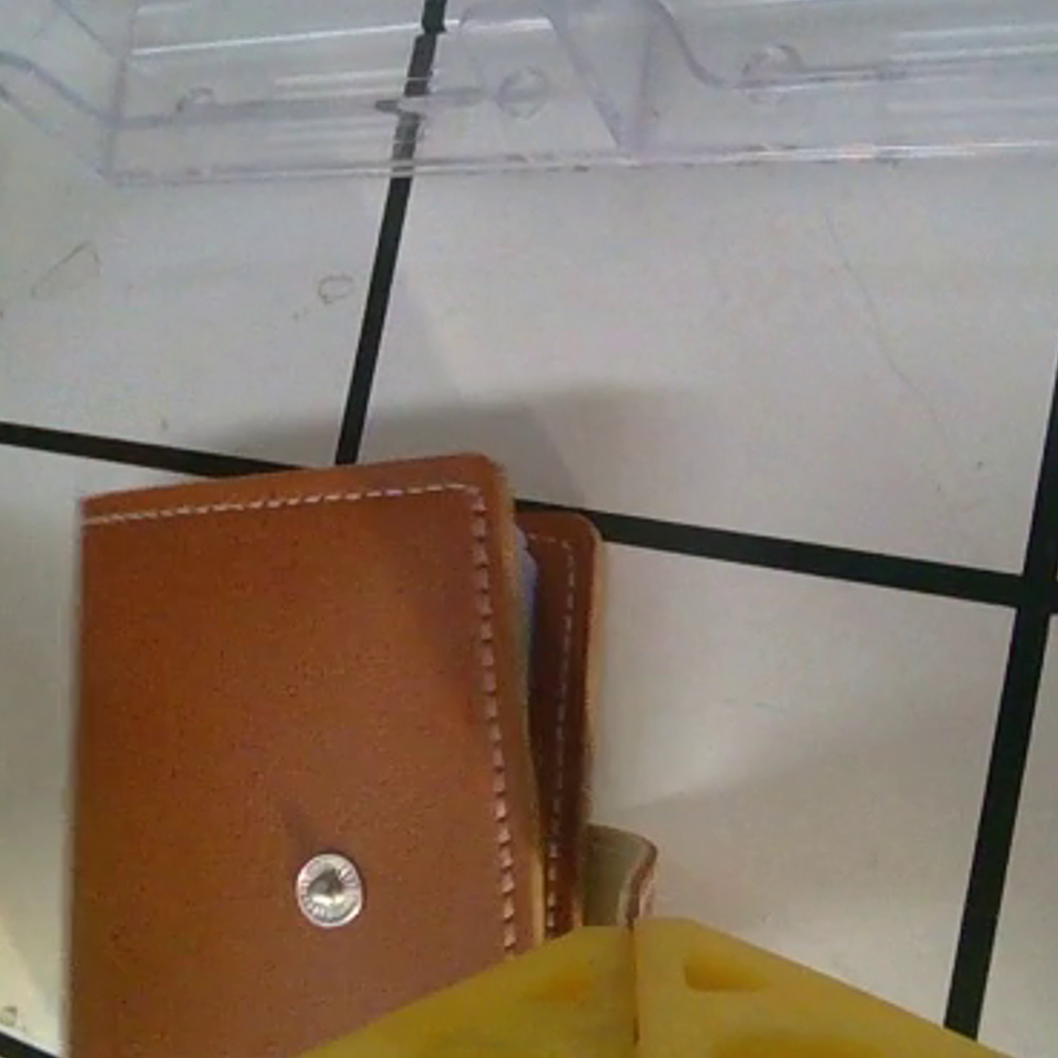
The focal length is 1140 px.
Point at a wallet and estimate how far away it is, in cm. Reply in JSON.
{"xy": [336, 660], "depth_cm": 13.7}
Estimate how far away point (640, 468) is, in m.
0.153
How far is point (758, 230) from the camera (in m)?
0.150
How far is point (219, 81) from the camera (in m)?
0.186
